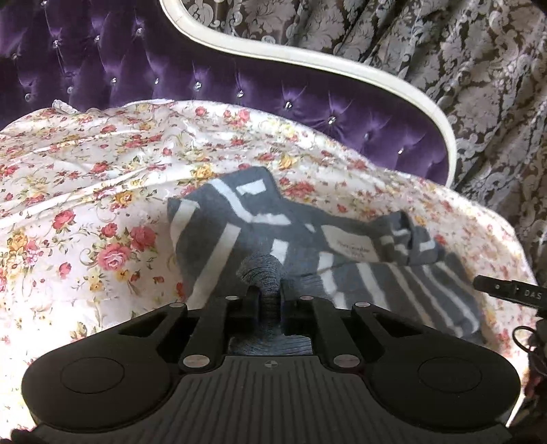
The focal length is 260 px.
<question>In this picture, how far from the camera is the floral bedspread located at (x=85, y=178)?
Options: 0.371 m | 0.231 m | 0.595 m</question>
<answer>0.231 m</answer>
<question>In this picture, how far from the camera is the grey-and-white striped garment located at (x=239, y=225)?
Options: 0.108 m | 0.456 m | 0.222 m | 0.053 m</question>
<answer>0.222 m</answer>
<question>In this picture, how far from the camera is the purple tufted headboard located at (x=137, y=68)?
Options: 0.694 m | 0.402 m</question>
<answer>0.402 m</answer>
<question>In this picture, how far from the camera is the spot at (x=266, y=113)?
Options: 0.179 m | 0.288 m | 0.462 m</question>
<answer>0.462 m</answer>
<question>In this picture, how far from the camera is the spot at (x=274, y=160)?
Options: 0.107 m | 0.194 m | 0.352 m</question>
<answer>0.352 m</answer>
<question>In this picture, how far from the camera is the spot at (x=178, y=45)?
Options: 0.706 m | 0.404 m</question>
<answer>0.404 m</answer>
